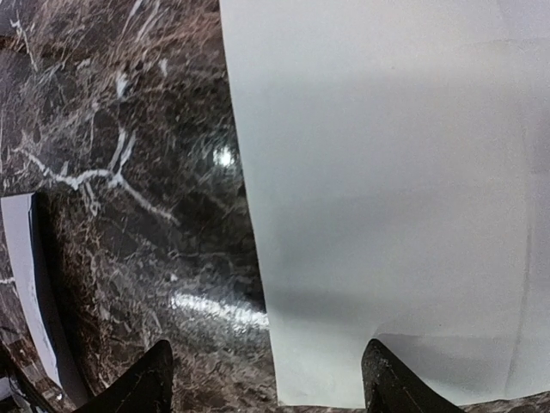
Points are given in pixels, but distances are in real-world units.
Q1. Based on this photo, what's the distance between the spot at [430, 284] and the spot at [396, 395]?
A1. Best guess: 3.8 centimetres.

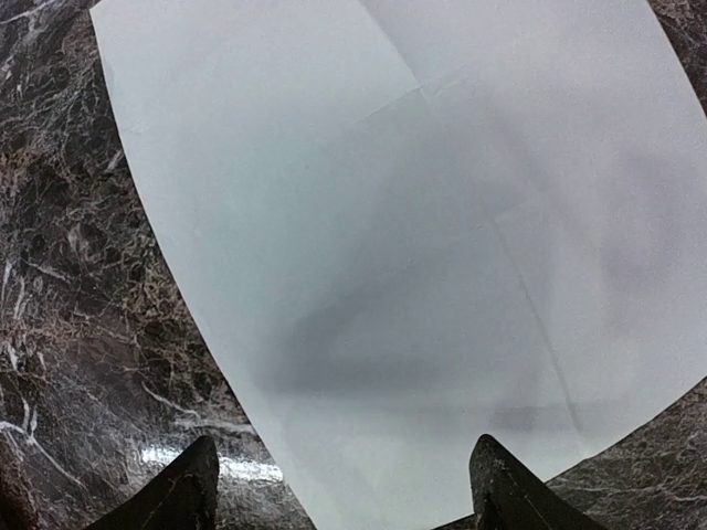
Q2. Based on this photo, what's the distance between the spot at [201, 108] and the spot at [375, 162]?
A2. Best guess: 6.2 centimetres.

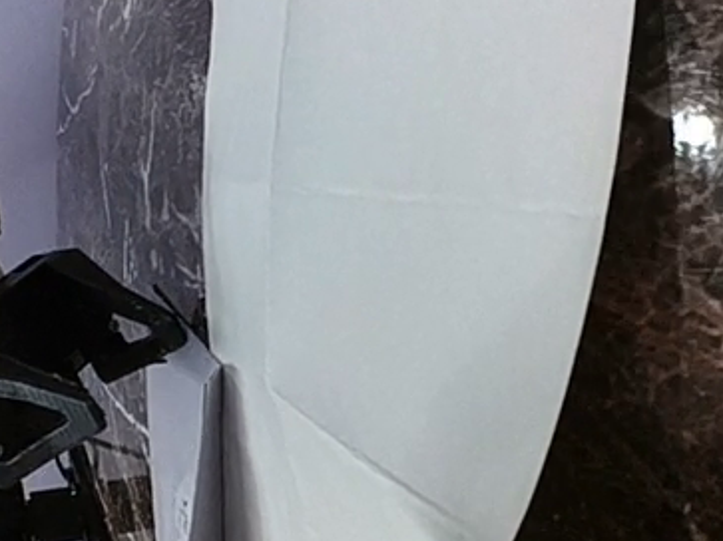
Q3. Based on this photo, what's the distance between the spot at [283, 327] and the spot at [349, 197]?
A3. Best guess: 5.3 centimetres.

